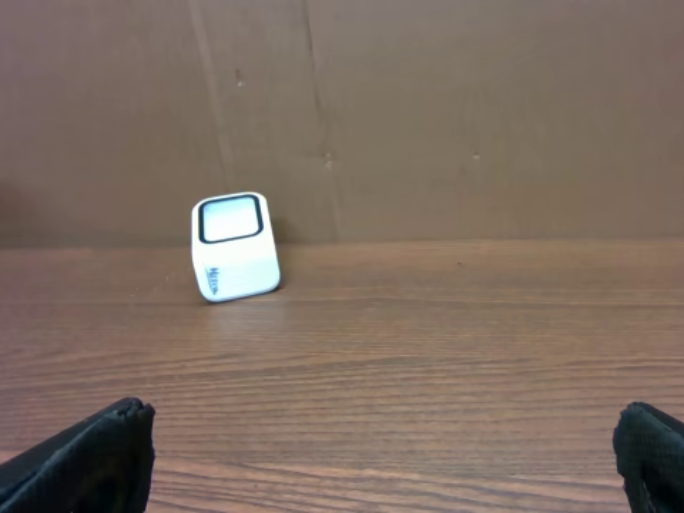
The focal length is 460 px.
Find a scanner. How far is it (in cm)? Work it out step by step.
Position in the image: (234, 247)
Endpoints: (192, 254), (274, 238)
Apparent span = sqrt((274 - 192)^2 + (254 - 238)^2) = 84 px
Physical span: about 9.0 cm
Depth = focal length * physical span / apparent span = 460 * 9.0 / 84 = 49.3 cm
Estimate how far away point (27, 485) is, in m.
0.063
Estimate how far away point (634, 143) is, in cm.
55.2
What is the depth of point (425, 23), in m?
0.527
